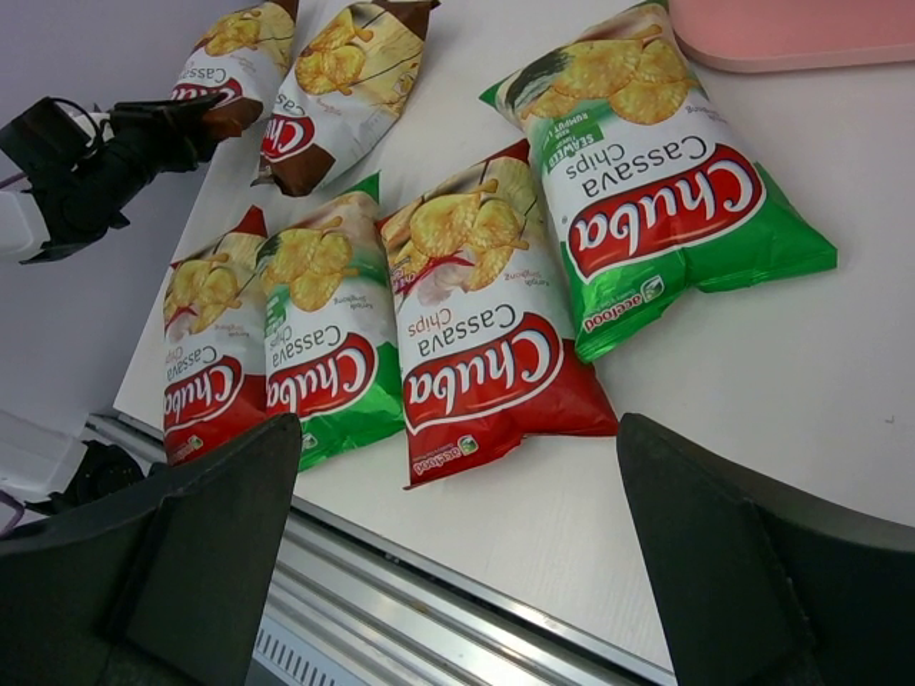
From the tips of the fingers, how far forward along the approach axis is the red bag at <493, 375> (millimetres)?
167 mm
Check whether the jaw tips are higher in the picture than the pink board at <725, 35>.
no
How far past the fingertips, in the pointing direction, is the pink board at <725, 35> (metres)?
0.384 m
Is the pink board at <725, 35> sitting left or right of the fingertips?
right
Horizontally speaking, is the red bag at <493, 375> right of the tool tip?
yes
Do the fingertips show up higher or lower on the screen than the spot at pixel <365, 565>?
higher
